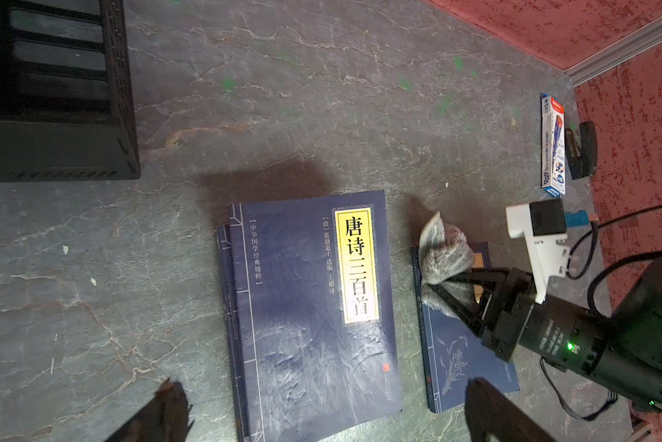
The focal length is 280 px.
[request] How far sideways must you move the gripper to be aligned with the dark-blue book near (311, 271) (meters)?
[reply] Left by 0.013 m
[request] Where does the fluffy grey cloth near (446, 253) sit, left or right, with respect to the gripper?
1) right 2) left
[reply] 1)
[request] how far ahead of the gripper tips is the dark-blue book near (311, 271) along its axis
1) 0.136 m 2) 0.213 m 3) 0.333 m
[reply] 1)
[request] Quick check: fingertips to the fluffy grey cloth, along the approach axis, how far?
1) 0.211 m 2) 0.124 m
[reply] 1)
